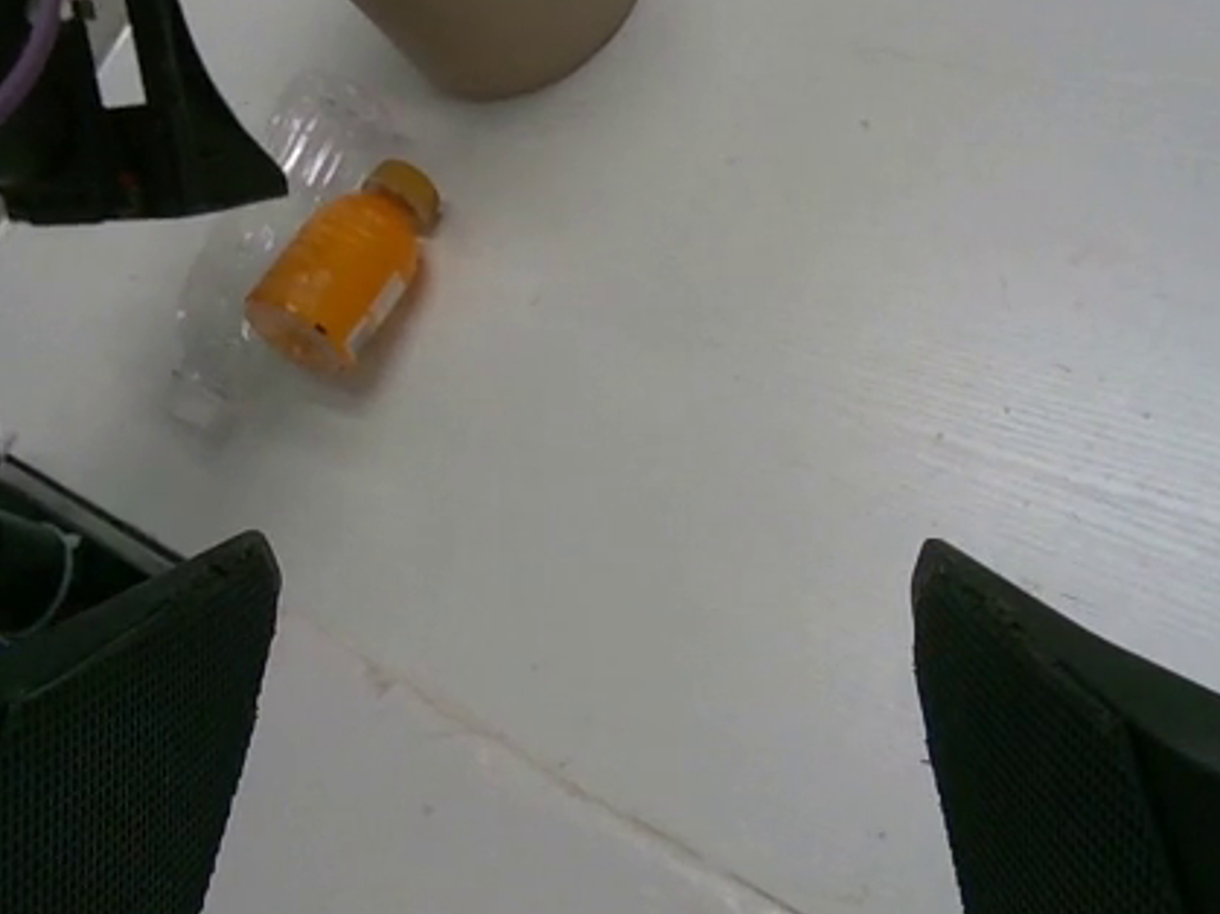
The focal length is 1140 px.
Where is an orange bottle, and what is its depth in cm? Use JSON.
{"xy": [342, 275], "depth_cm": 58.0}
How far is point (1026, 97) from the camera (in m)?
0.531
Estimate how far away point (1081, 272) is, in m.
0.490
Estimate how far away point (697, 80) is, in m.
0.608
